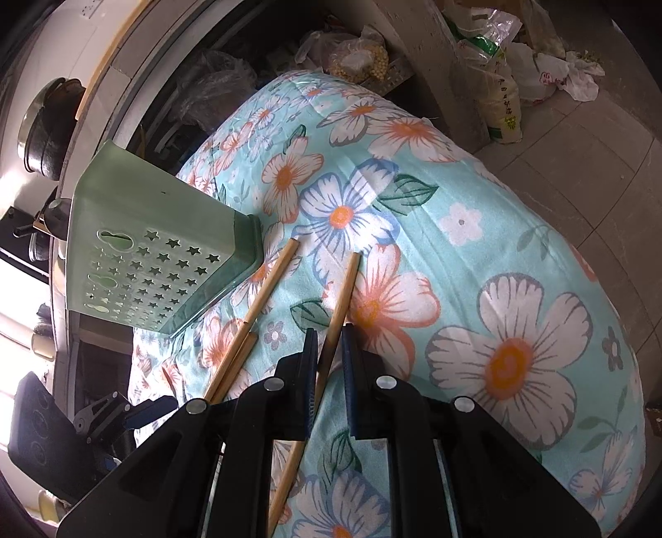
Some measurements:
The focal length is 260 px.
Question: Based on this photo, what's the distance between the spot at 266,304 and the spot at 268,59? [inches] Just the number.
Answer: 30.6

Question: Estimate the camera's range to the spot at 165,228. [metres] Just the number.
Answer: 0.134

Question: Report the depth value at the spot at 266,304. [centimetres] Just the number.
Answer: 15.8

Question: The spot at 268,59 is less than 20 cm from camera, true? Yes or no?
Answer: No.

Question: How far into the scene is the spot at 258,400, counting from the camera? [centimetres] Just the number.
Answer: 7.0

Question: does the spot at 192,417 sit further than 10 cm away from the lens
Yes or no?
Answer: No.

